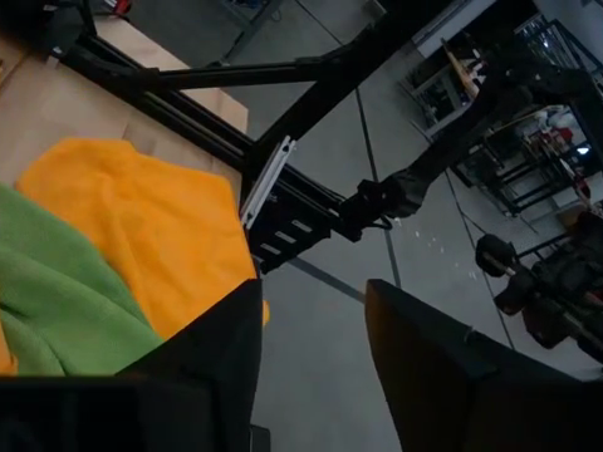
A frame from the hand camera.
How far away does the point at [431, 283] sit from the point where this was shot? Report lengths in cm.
around 326.0 cm
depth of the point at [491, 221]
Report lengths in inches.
around 211.5 in
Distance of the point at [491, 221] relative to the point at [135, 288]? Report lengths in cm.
around 561.6 cm
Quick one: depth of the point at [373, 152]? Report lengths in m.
around 3.702 m
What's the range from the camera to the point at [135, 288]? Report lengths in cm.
around 41.3 cm
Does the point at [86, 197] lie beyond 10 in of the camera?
yep
